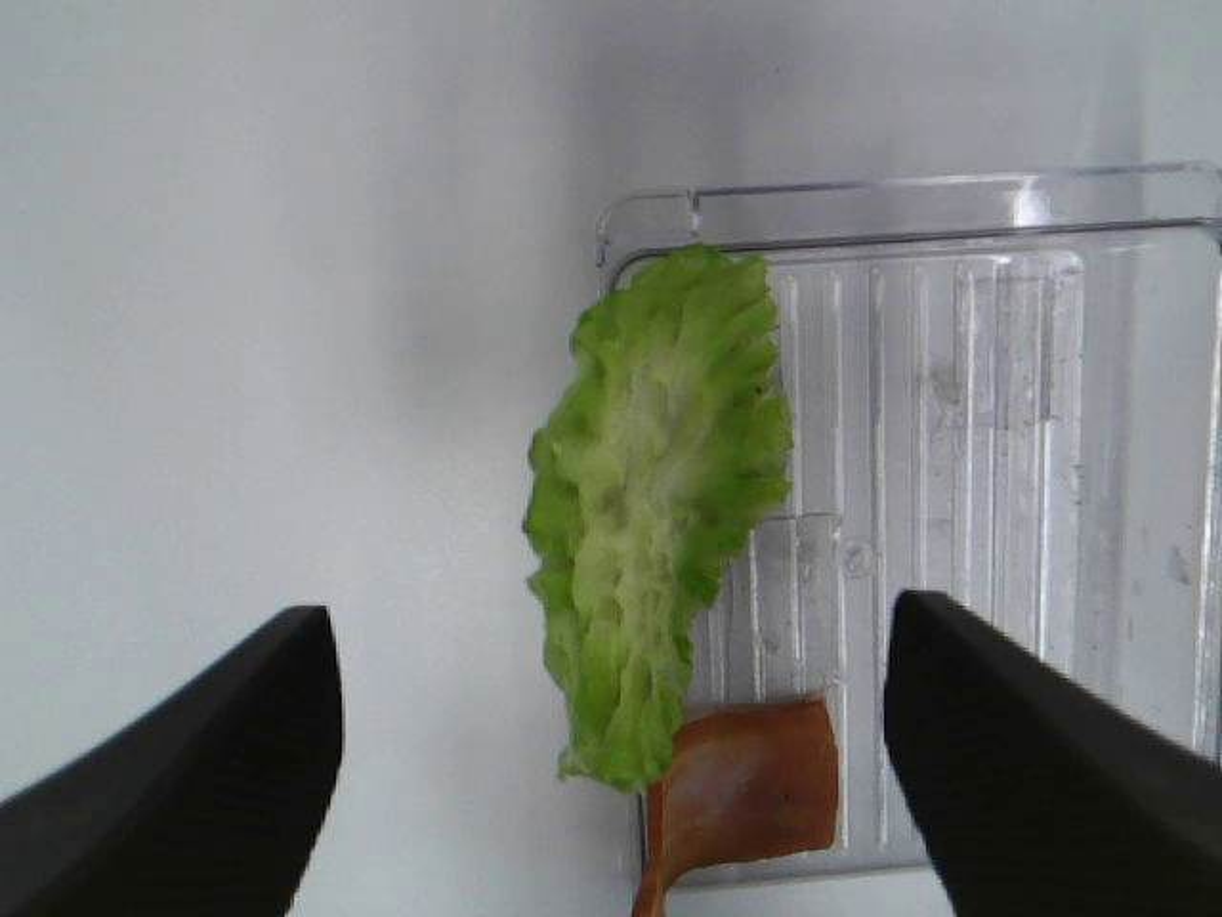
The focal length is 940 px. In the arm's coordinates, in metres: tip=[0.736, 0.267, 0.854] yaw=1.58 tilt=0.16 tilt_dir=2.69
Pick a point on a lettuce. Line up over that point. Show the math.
Lettuce: pixel (659, 453)
Spot straight below the gripper: (585, 552)
Gap right in the image ≈ 0.018 m
Gap up in the image ≈ 0.006 m
Image right, in the arm's axes = (cos(yaw), sin(yaw)) = (cos(1.58), sin(1.58)) = (-0.009, 1.000)
Image up, in the arm's axes = (-sin(yaw), cos(yaw)) = (-1.000, -0.009)
Move = gap right · image right + gap up · image up = 0.018 · (-0.009, 1.000) + 0.006 · (-1.000, -0.009) = (-0.006, 0.018) m
New position = tip + move = (0.736, 0.267) + (-0.006, 0.018) = (0.730, 0.285) m
Distance to move = √((-0.006)² + 0.018²) = 0.019 m
Lined up before moving (within 0.02 m)? 0.019 < 0.02, so yes
